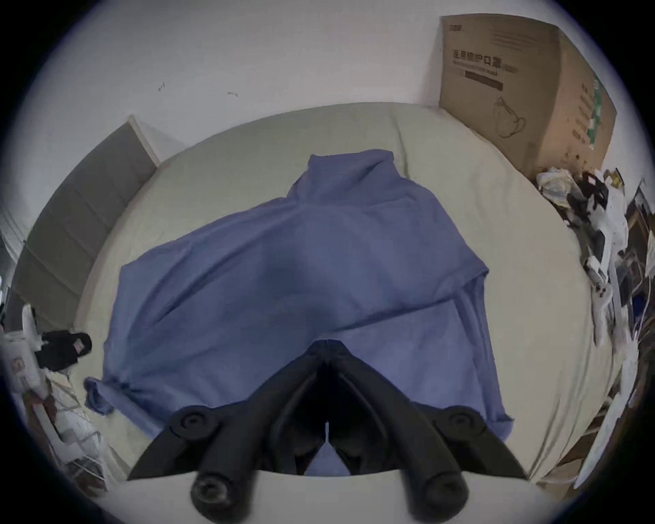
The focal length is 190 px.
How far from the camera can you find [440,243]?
0.727ft

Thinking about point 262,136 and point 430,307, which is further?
point 262,136

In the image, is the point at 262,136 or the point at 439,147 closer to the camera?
the point at 439,147

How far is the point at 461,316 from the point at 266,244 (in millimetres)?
254

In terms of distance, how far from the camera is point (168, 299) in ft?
0.727

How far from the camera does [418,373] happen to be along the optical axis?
0.489 feet

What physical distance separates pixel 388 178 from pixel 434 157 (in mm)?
162

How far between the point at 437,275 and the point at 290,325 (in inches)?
6.71

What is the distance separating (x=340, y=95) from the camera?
0.619m

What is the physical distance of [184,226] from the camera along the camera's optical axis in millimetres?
317

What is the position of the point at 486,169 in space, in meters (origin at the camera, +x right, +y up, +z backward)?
(0.359, 0.210, -0.306)

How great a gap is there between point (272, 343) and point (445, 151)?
0.498 m

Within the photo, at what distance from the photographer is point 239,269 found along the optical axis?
237 millimetres

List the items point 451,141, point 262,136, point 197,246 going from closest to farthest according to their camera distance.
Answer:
1. point 197,246
2. point 451,141
3. point 262,136

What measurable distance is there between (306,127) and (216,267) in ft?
1.643

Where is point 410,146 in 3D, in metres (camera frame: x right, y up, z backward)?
(0.188, 0.263, -0.364)

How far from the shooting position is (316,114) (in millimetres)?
573

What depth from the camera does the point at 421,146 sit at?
0.364m

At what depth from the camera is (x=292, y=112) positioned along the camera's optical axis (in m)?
0.648

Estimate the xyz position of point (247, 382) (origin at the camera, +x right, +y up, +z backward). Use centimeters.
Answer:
(-8.0, -12.1, -16.1)

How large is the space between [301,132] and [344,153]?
207 mm

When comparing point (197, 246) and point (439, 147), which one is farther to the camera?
point (439, 147)

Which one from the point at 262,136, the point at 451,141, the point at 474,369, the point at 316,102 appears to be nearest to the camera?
the point at 474,369
